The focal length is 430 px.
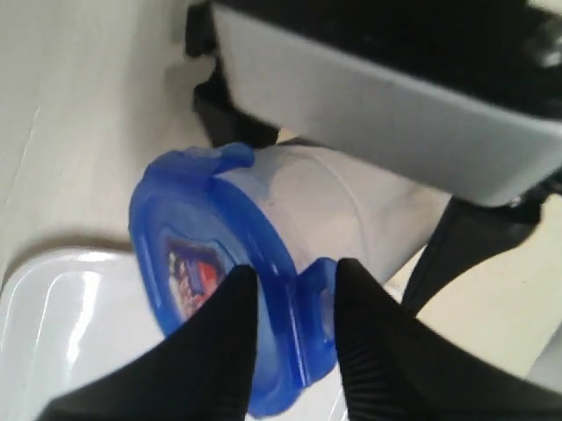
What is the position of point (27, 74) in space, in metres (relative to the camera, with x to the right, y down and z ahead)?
(-0.110, -0.053, 0.191)

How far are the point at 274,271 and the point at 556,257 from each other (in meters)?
0.412

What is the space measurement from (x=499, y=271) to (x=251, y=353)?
1.160 ft

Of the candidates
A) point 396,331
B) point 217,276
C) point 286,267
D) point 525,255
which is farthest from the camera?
point 525,255

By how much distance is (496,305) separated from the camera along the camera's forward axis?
412mm

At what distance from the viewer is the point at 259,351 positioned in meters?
0.124

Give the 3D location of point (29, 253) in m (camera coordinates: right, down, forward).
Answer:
(-0.128, 0.030, 0.223)

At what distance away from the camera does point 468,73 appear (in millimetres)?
77

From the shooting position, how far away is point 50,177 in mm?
212

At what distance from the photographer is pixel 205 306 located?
0.296 feet

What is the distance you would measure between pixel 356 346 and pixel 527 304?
42.0cm

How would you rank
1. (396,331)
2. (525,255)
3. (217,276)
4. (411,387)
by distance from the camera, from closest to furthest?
(411,387)
(396,331)
(217,276)
(525,255)

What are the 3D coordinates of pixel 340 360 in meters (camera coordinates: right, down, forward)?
(0.015, 0.041, 0.108)

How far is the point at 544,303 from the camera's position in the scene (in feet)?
1.466

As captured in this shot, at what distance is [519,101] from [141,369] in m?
0.076

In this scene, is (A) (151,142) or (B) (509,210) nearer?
(B) (509,210)

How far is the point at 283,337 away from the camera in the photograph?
115 millimetres

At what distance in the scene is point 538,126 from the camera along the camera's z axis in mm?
76

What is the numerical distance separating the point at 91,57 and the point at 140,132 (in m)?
0.041

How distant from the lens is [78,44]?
193 mm

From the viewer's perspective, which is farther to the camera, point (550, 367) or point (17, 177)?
point (550, 367)

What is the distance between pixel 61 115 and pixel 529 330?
47.6 cm

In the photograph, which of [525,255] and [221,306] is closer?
[221,306]
